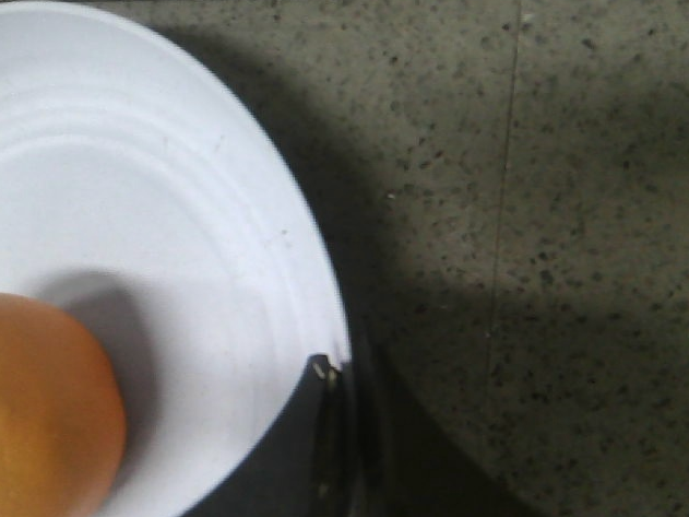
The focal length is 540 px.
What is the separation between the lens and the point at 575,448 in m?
0.142

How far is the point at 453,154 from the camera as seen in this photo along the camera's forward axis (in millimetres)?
155

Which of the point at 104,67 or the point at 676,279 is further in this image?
the point at 104,67

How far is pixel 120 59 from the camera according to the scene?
15.6cm

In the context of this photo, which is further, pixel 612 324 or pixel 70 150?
pixel 70 150

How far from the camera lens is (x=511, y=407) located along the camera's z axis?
147 mm

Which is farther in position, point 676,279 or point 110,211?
point 110,211

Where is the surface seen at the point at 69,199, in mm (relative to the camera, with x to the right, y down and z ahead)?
(-90, -19, 175)

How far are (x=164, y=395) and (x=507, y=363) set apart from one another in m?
0.100

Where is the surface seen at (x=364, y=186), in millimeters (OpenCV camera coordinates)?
(6, -22, 161)

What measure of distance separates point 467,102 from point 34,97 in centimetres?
13.8

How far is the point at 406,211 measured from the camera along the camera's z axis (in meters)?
0.157

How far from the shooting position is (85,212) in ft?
0.569

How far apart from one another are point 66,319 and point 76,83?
73 mm

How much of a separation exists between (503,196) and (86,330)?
5.08 inches

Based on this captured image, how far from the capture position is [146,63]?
153mm

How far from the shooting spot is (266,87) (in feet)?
0.559

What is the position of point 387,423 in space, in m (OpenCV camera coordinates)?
(0.007, 0.026, 0.084)

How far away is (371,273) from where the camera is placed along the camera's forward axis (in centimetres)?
15.9

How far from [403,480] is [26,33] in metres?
0.168

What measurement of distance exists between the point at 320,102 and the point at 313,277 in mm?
63
